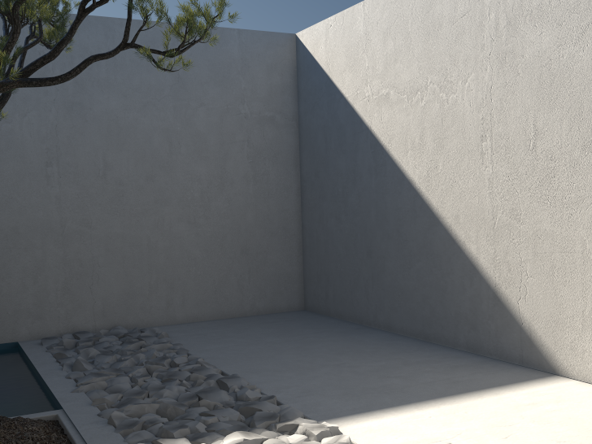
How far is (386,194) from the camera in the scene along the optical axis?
5.86 m

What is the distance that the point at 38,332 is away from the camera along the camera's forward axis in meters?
6.12

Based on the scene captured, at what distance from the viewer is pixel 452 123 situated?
16.7 ft

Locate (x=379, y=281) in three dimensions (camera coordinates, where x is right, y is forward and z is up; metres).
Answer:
(0.70, 6.00, -0.50)

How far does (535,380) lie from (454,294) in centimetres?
107

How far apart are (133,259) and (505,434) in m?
4.07

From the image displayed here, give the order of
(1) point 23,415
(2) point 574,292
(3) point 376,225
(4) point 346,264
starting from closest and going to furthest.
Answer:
1. (1) point 23,415
2. (2) point 574,292
3. (3) point 376,225
4. (4) point 346,264

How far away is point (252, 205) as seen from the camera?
699cm

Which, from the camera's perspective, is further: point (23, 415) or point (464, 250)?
point (464, 250)

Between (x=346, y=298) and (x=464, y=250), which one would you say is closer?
(x=464, y=250)

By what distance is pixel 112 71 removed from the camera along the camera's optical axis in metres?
6.38

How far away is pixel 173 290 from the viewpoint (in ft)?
21.8

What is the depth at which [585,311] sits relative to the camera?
13.4 ft

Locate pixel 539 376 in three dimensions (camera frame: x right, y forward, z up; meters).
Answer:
(1.46, 4.27, -0.93)

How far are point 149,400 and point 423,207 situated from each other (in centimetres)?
253

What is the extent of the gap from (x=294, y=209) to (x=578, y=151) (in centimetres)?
351

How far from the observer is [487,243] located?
15.8ft

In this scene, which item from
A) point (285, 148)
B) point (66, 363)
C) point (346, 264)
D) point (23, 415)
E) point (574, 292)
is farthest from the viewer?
point (285, 148)

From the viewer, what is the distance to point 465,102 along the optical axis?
16.3ft

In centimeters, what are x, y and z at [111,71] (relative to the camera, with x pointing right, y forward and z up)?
(-161, 637, 131)

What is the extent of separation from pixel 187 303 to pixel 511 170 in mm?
3371

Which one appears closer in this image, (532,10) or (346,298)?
(532,10)

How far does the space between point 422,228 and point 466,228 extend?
50 cm
